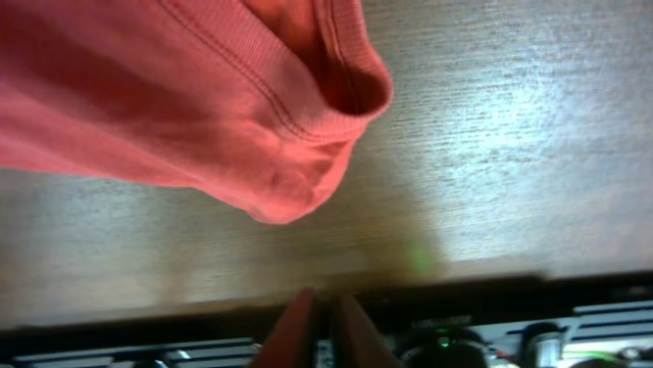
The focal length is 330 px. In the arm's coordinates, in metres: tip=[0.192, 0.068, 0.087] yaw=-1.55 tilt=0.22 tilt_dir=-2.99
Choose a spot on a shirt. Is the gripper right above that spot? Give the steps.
Shirt: pixel (153, 92)
Going straight down, the gripper lands at: (319, 151)
Error right in the image ≈ -0.071 m
Error up in the image ≈ 0.031 m
Image right, in the arm's axes = (cos(yaw), sin(yaw)) = (cos(-1.55), sin(-1.55)) = (0.021, -1.000)
Image up, in the arm's axes = (-sin(yaw), cos(yaw)) = (1.000, 0.021)
Move = error right × image right + error up × image up = -0.071 × (0.021, -1.000) + 0.031 × (1.000, 0.021) = (0.030, 0.072) m
Target = tip + move = (0.192, 0.068) + (0.030, 0.072) = (0.222, 0.140) m
Distance to move = √(0.030² + 0.072²) = 0.078 m
Lined up (within 0.02 m)? 0.078 ≥ 0.02, so no
